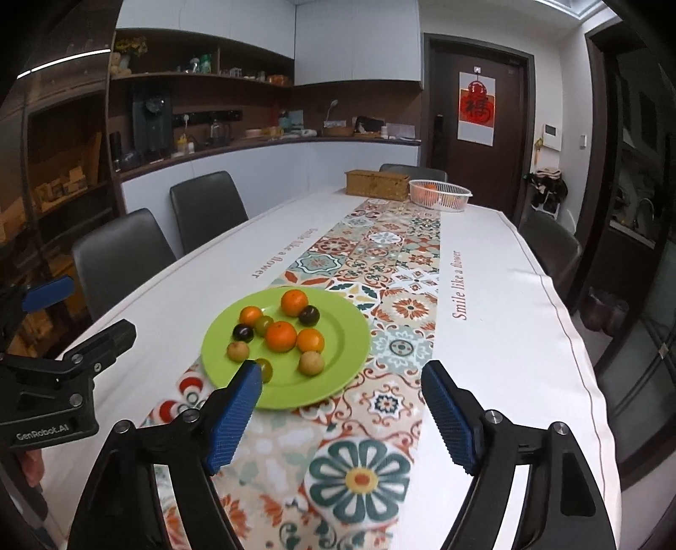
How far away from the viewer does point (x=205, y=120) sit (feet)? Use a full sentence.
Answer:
The estimated depth of point (x=205, y=120) from the camera is 4.2 feet.
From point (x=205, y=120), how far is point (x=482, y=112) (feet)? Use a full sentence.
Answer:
Measured in 3D, the distance from point (x=205, y=120) to point (x=482, y=112) is 7.1 feet.
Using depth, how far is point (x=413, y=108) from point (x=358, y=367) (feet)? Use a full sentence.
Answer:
The actual distance between point (x=413, y=108) and point (x=358, y=367) is close to 7.1 feet.
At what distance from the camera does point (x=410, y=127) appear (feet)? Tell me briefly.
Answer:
The picture puts point (x=410, y=127) at a depth of 5.7 feet.
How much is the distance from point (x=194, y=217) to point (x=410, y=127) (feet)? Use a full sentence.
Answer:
The actual distance between point (x=194, y=217) and point (x=410, y=127) is close to 5.7 feet.
